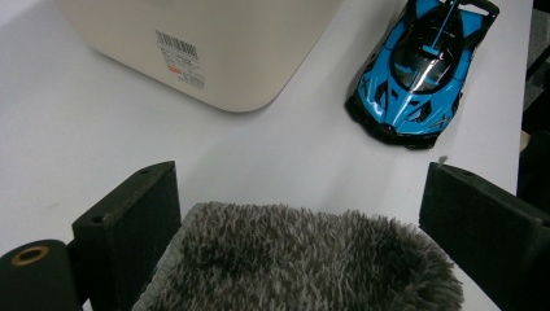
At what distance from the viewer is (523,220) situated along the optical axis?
64mm

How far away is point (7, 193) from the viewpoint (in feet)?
0.556

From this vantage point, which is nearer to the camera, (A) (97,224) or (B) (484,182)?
(A) (97,224)

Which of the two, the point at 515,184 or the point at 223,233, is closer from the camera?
the point at 223,233

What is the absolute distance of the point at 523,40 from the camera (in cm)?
25.5

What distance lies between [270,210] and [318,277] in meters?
0.042

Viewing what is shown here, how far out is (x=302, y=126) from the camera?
0.661ft

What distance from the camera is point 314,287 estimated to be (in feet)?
0.324

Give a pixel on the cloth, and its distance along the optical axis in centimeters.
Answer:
(298, 259), 11.1 centimeters

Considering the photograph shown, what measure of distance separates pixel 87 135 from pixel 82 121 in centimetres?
1.3

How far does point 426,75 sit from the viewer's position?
0.196 m

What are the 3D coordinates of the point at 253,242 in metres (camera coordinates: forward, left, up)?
(0.120, 0.009, -0.037)

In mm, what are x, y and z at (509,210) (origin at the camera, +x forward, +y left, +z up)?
(68, -57, -13)

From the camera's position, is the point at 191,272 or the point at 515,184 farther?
the point at 515,184

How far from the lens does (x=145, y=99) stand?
8.10 inches

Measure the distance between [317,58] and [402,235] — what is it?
6.52 inches

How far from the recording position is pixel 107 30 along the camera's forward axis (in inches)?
6.94

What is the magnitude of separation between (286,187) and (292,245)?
60 millimetres
